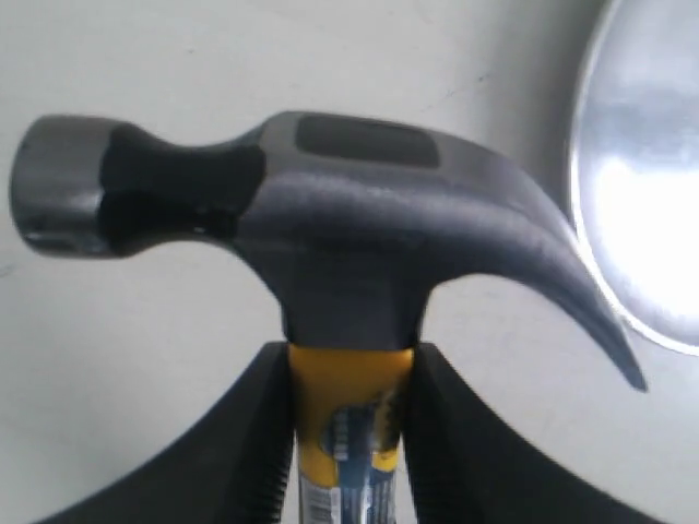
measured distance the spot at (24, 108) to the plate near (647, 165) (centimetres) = 21
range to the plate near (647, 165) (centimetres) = 20
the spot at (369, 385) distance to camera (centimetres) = 9
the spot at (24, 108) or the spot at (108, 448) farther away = spot at (108, 448)
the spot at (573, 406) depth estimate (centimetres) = 24
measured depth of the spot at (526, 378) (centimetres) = 23
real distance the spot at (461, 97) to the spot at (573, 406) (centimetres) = 14
